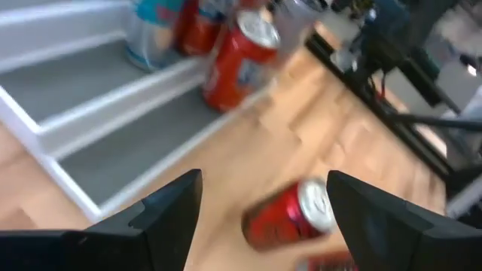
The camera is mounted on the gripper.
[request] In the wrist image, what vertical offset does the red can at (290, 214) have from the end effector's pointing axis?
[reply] down by 95 mm
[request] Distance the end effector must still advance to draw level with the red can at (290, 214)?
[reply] 100 mm
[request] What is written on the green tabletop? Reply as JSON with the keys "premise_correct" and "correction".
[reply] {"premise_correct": false, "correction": "The tabletop is a light wood colour, not green, and no writing can be made out on it."}
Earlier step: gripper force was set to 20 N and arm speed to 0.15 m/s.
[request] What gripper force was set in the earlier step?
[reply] 20 N
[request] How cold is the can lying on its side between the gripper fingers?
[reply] The photo can't show how cold that can is.
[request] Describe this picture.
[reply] A blurry view past two dark gripper fingers shows red cans on a light wooden surface, a white-edged grey tray or shelf holding more cans, and dark equipment at the upper right.
